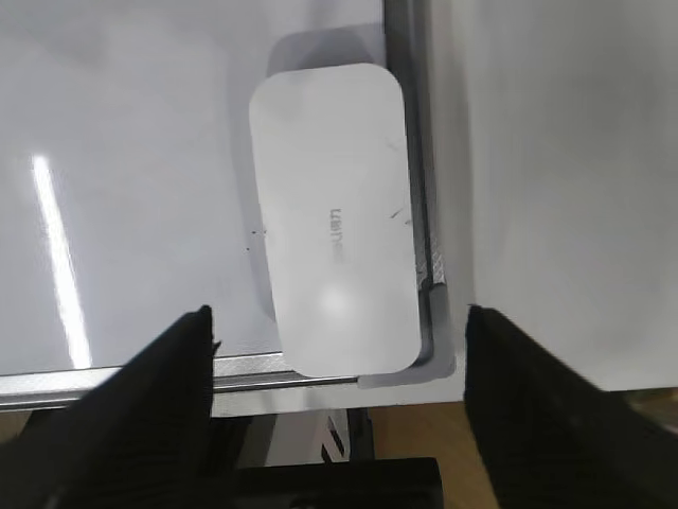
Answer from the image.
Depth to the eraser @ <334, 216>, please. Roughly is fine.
approximately 21 centimetres
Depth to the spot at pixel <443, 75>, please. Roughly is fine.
approximately 23 centimetres
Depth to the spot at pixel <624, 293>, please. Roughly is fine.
approximately 26 centimetres
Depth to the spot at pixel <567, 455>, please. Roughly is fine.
approximately 7 centimetres
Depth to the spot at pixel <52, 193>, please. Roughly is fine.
approximately 25 centimetres
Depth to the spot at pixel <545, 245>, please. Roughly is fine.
approximately 25 centimetres
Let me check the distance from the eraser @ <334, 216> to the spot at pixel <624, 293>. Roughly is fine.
approximately 15 centimetres
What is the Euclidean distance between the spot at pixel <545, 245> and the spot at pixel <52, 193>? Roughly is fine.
approximately 24 centimetres
